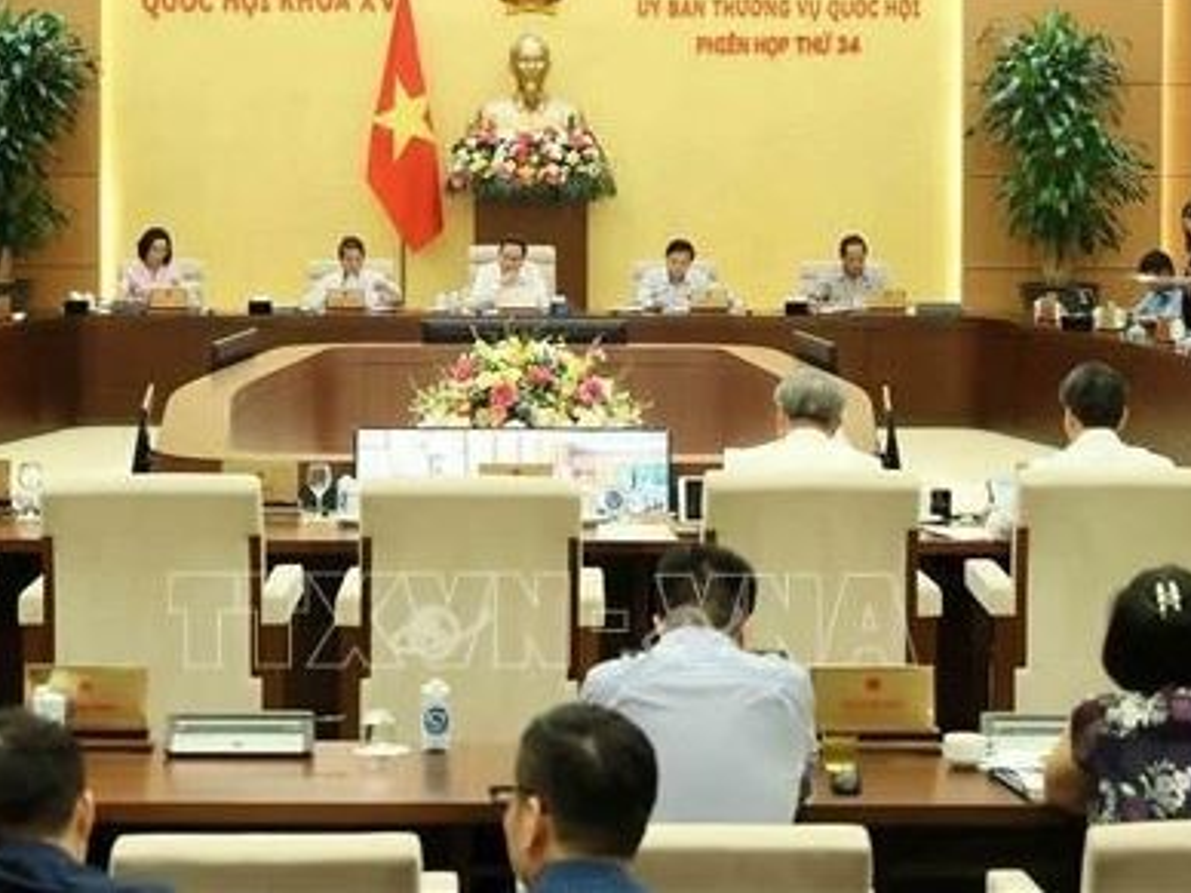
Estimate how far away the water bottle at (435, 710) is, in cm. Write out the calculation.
Opposite edges: (435, 677), (435, 752)
Physical size ≈ 12.1 cm
Size in pixels = 752 - 677 = 75 px
Focal length ≈ 2590 px
Depth = focal length · physical size / size in pixels = 2590 · 12.1 / 75 = 417.9 cm
